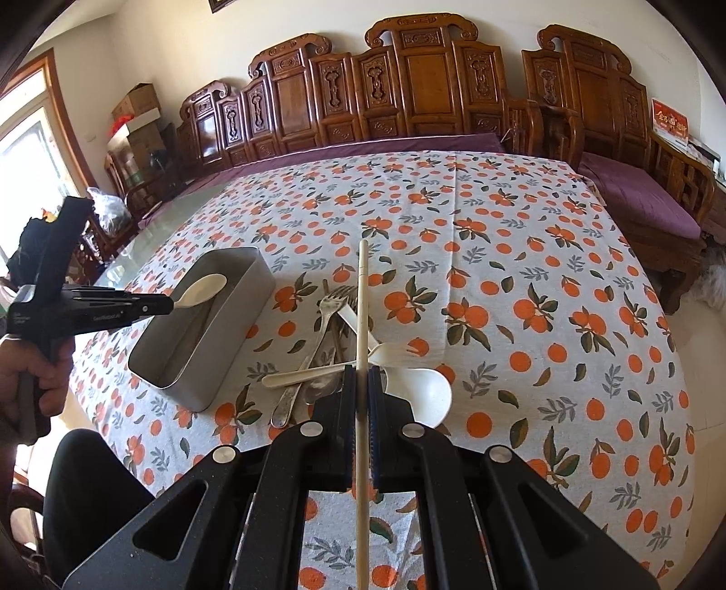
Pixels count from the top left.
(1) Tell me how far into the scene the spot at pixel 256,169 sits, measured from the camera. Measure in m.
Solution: That's 1.255 m.
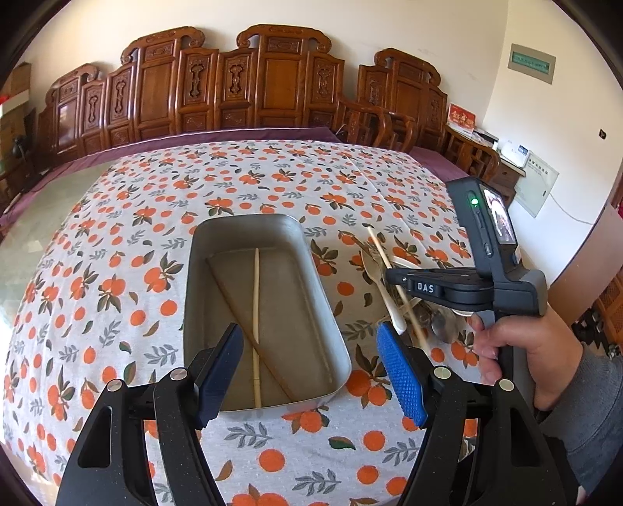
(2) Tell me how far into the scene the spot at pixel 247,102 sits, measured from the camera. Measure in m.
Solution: That's 1.030 m.
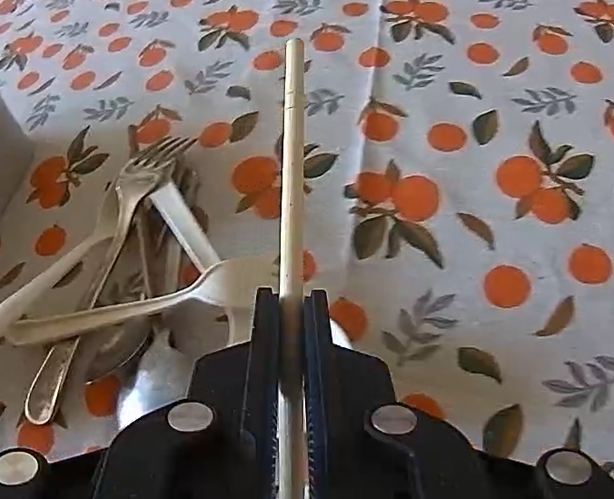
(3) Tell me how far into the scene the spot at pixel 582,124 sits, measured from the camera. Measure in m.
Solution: That's 0.275 m.
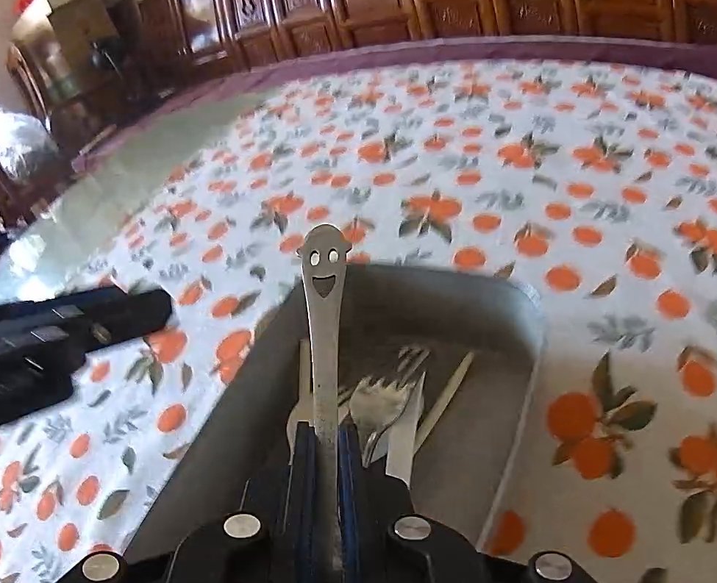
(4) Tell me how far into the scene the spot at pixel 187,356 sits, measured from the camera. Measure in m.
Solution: That's 0.291 m.
